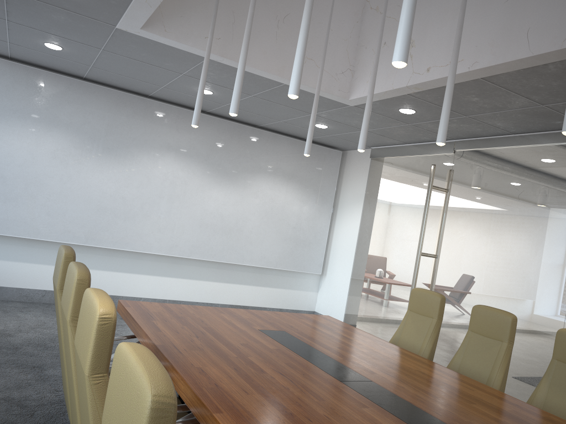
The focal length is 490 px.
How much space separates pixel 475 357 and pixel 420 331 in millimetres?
693

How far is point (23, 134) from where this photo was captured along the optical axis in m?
7.09

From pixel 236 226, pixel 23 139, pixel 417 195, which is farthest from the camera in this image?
pixel 236 226

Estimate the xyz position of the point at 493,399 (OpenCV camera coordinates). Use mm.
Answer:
(1419, 1263, 3299)

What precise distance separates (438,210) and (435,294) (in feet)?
9.11

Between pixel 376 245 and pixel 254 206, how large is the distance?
2276mm

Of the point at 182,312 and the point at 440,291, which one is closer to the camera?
the point at 182,312

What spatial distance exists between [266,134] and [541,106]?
486cm

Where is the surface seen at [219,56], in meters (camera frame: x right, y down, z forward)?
(-0.69, -1.69, 5.29)

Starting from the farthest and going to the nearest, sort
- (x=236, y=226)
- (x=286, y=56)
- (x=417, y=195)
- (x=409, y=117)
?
(x=236, y=226) > (x=417, y=195) > (x=409, y=117) > (x=286, y=56)

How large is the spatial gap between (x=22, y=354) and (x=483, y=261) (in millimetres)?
5675

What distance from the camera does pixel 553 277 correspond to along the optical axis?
5709 mm

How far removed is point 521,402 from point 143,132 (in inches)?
256

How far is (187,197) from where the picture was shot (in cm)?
829

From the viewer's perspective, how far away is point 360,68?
601 cm

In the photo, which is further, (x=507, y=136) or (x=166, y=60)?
(x=507, y=136)

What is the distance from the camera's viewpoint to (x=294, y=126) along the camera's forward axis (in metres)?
8.35

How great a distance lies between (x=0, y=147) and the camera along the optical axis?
6959 millimetres

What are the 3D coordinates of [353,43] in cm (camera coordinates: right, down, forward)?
(88, -210, 611)

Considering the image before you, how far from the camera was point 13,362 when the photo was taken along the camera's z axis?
4.88 m

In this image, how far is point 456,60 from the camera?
3.77 metres

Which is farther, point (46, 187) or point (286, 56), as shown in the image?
point (46, 187)

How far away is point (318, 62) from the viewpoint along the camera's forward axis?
19.3 ft
